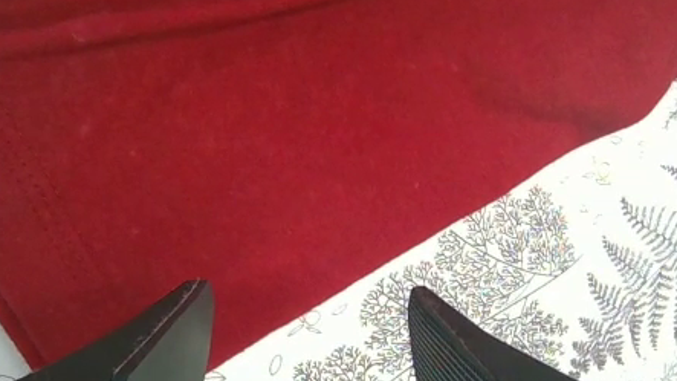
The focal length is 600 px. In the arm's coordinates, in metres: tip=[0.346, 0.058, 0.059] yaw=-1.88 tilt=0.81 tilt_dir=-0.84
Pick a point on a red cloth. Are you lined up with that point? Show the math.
Red cloth: at (249, 69)
Going straight down, the gripper lands at: (240, 256)
Gap right in the image ≈ 0.004 m
Gap up in the image ≈ 0.057 m
Image right, in the arm's axes = (cos(yaw), sin(yaw)) = (cos(-1.88), sin(-1.88)) = (-0.304, -0.953)
Image up, in the arm's axes = (-sin(yaw), cos(yaw)) = (0.953, -0.304)
Move = gap right · image right + gap up · image up = 0.004 · (-0.304, -0.953) + 0.057 · (0.953, -0.304) = (0.053, -0.021) m
Goal = tip + move = (0.346, 0.058) + (0.053, -0.021) = (0.399, 0.037) m
Distance to move = √(0.053² + (-0.021)²) = 0.057 m
Lined up (within 0.02 m)? 0.057 ≥ 0.02, so no
